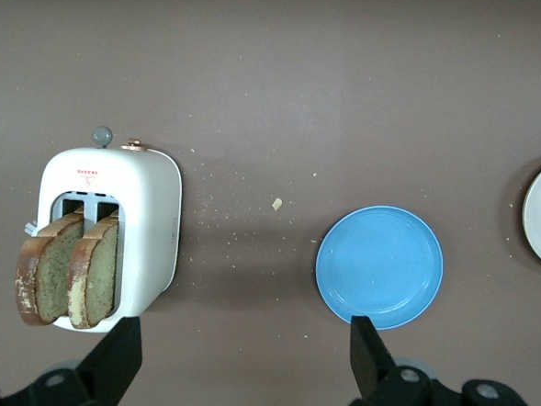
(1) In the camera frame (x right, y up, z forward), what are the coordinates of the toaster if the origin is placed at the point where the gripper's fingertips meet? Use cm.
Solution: (-14.8, 7.3, 24.7)
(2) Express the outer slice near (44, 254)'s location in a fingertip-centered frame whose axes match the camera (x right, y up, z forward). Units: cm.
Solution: (-21.6, -0.3, 19.0)
